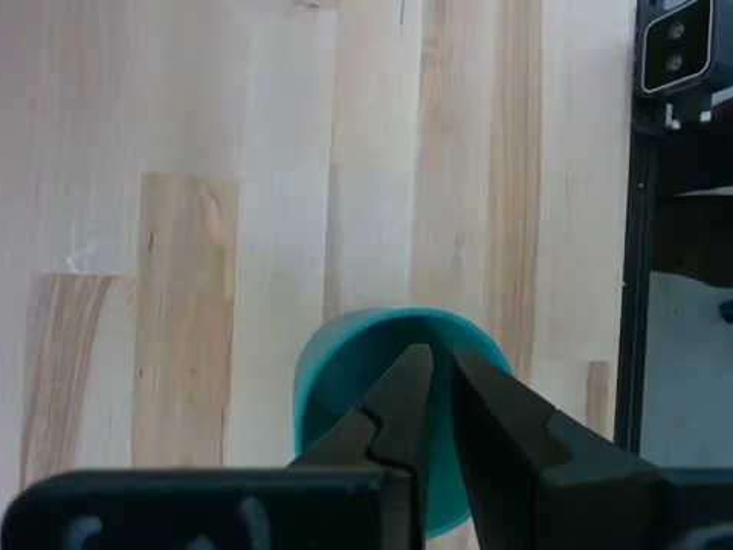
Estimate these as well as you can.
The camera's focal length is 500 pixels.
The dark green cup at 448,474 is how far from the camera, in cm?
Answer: Around 18.2 centimetres.
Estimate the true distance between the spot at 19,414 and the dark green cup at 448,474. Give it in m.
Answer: Roughly 0.186 metres in a straight line.
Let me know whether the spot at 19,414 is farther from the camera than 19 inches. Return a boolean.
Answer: False
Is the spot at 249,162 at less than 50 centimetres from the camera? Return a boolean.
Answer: True
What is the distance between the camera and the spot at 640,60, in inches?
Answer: Somewhere near 11.3 inches.
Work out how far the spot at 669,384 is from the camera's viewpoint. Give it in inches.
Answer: It's roughly 49.6 inches from the lens.
